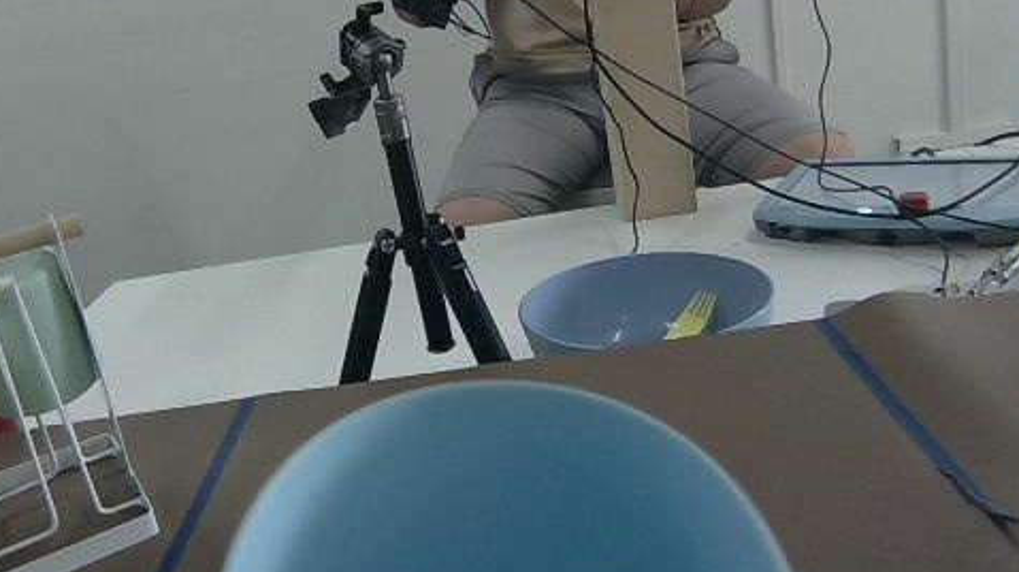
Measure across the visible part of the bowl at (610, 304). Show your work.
True size ≈ 19.6 cm
Edge pixels: (521, 317), (768, 279)
Size in pixels = sqrt((768 - 521)^2 + (317 - 279)^2) = 250 px
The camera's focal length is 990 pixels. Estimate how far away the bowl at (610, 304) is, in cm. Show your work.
Depth = focal length * true size / size in pixels = 990 * 19.6 / 250 = 77.6 cm
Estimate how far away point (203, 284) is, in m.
1.334
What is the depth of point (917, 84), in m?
2.549
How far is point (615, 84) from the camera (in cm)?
123.1
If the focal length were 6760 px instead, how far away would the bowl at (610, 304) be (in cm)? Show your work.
Depth = focal length * true size / size in pixels = 6760 * 19.6 / 250 = 530.0 cm
